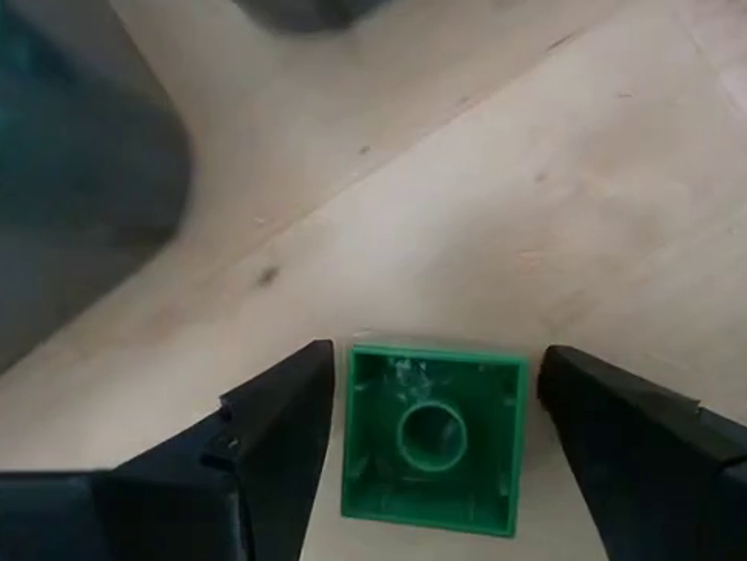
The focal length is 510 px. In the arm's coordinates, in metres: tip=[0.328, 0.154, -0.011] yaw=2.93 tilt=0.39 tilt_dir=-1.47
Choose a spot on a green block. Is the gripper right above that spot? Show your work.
Green block: pixel (433, 399)
Going straight down, the gripper lands at: (441, 373)
Error right in the image ≈ -0.001 m
Error up in the image ≈ -0.003 m
Image right, in the arm's axes = (cos(yaw), sin(yaw)) = (cos(2.93), sin(2.93)) = (-0.978, 0.210)
Image up, in the arm's axes = (-sin(yaw), cos(yaw)) = (-0.210, -0.978)
Move = error right * image right + error up * image up = -0.001 * (-0.978, 0.210) + (-0.003) * (-0.210, -0.978) = (0.002, 0.003) m
Goal = tip + move = (0.328, 0.154) + (0.002, 0.003) = (0.330, 0.157) m
Length of the move = sqrt(0.002^2 + 0.003^2) = 0.004 m
Lined up (within 0.02 m)? 0.004 < 0.02, so yes
